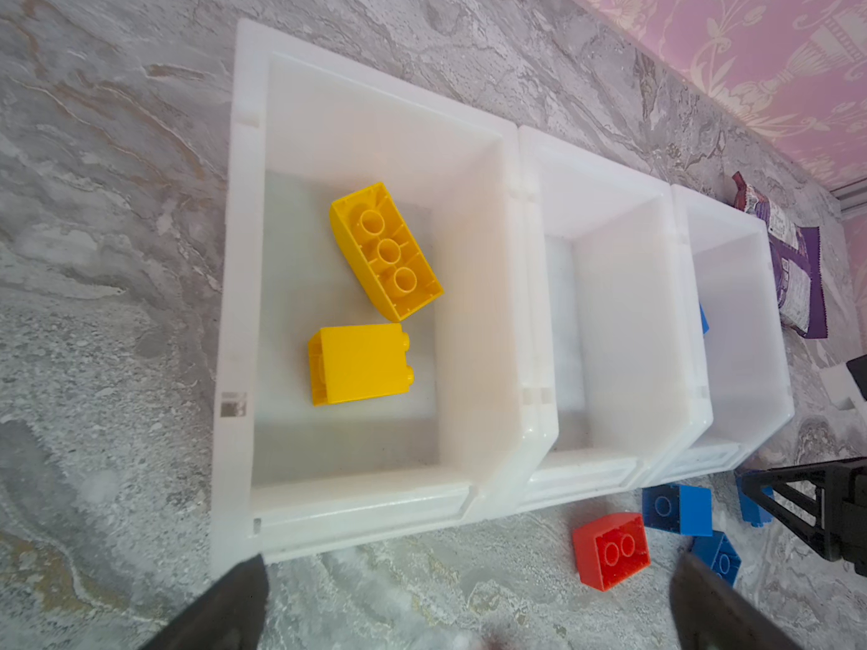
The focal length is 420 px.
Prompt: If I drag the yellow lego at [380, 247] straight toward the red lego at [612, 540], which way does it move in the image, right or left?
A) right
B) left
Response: A) right

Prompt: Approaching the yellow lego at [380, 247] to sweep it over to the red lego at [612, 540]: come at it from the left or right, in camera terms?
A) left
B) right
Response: A) left

